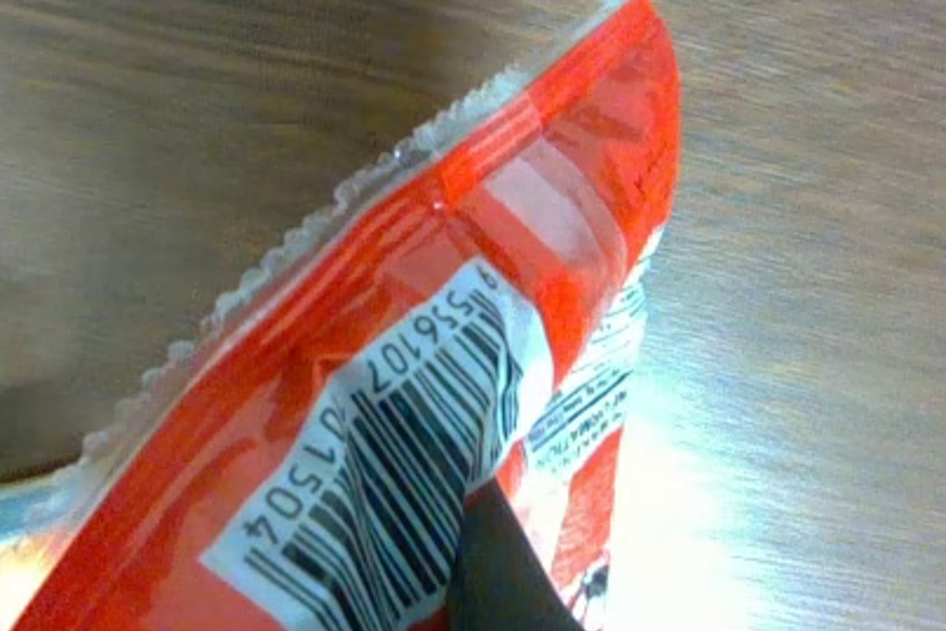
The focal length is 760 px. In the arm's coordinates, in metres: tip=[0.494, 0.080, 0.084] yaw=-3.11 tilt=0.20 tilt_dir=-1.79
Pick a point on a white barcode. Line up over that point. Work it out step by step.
White barcode: pixel (372, 475)
Where the gripper would land: (347, 274)
Error right in the image ≈ 0.000 m
Error up in the image ≈ 0.014 m (measured in the arm's xy plane; from this camera angle, the point appears below the landing spot)
Image right, in the arm's axes = (cos(yaw), sin(yaw)) = (cos(-3.11), sin(-3.11)) = (-1.000, -0.032)
Image up, in the arm's axes = (-sin(yaw), cos(yaw)) = (0.032, -1.000)
Move = error right × image right + error up × image up = 0.000 × (-1.000, -0.032) + 0.014 × (0.032, -1.000) = (0.000, -0.014) m
New position = tip + move = (0.494, 0.080) + (0.000, -0.014) = (0.494, 0.066) m
Distance to move = √(0.000² + (-0.014)²) = 0.014 m
Lined up already (within 0.02 m)? 0.014 < 0.02, so yes
